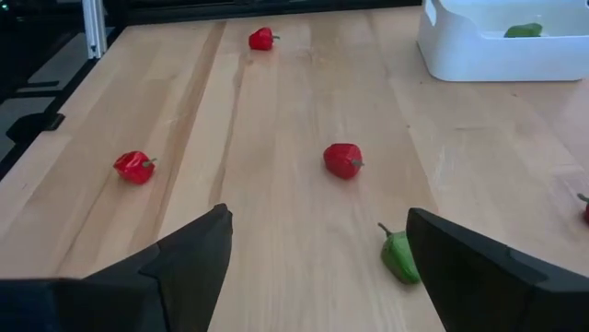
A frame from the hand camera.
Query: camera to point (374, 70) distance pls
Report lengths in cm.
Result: 38.7
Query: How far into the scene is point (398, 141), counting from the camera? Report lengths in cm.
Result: 30.1
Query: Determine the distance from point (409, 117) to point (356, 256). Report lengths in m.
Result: 0.174
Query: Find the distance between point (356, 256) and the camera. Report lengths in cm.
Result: 22.5
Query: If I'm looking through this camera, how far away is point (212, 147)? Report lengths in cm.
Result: 31.3
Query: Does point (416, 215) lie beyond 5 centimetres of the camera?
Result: Yes
